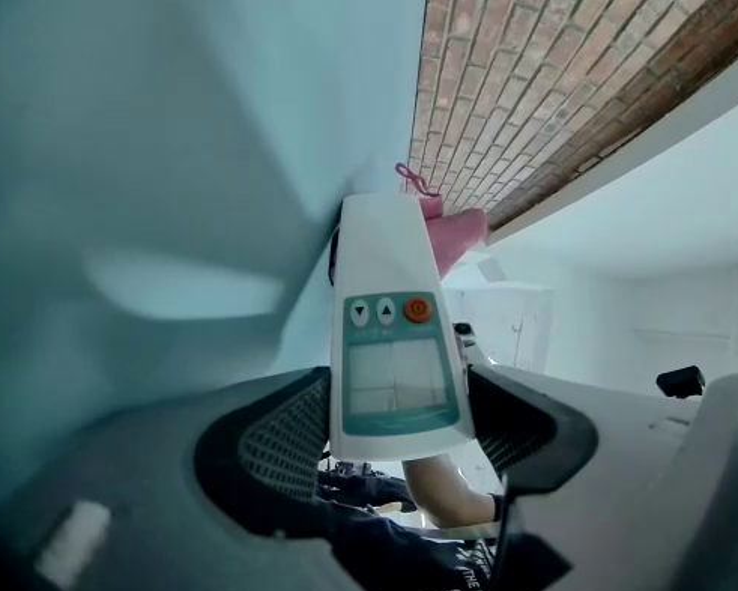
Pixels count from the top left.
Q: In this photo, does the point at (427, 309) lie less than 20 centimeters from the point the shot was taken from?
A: yep
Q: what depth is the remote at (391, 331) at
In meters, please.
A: 0.081 meters
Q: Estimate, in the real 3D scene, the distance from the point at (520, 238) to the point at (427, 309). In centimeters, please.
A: 140.1 centimeters
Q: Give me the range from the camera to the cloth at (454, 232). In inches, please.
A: 6.3 inches
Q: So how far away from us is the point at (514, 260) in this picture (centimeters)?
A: 144.9 centimeters
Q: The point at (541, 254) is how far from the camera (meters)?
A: 1.373 meters
